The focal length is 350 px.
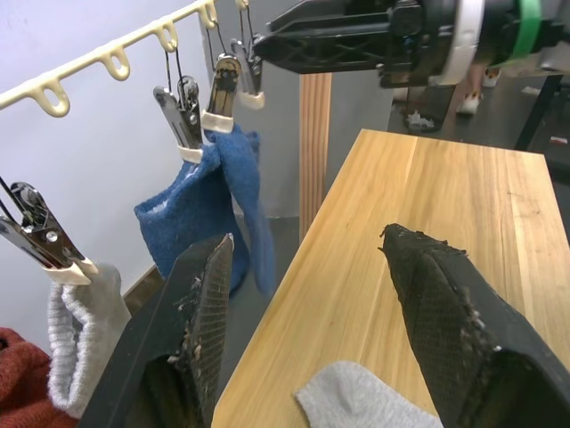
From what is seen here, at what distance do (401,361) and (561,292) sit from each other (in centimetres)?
18.6

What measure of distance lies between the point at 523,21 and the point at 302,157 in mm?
430

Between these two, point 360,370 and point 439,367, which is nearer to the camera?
point 439,367

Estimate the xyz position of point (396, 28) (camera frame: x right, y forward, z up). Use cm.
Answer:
(5.4, 16.5, 8.8)

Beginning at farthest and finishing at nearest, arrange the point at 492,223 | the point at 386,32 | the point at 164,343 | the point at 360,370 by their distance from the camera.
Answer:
1. the point at 492,223
2. the point at 360,370
3. the point at 386,32
4. the point at 164,343

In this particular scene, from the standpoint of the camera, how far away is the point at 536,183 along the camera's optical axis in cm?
47.8

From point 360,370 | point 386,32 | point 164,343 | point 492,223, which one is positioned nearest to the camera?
point 164,343

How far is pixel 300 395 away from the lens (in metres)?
0.28

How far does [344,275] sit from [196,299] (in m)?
0.33

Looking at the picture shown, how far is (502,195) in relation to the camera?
0.46 meters

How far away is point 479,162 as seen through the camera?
518 millimetres

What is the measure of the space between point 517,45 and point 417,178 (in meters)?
0.33

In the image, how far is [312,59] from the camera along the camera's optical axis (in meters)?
0.18

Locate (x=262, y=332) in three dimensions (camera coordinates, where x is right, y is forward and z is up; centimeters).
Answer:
(-2.0, 33.2, -11.3)

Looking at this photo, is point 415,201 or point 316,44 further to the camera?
point 415,201

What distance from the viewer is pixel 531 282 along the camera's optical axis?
0.35 metres

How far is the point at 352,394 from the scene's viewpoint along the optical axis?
0.28 m

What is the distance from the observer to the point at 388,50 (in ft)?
0.56

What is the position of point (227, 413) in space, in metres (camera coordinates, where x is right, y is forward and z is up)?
(-0.044, 0.273, -0.157)

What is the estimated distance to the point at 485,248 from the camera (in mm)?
390

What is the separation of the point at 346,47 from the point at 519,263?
12.98 inches

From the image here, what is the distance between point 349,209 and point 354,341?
189 millimetres
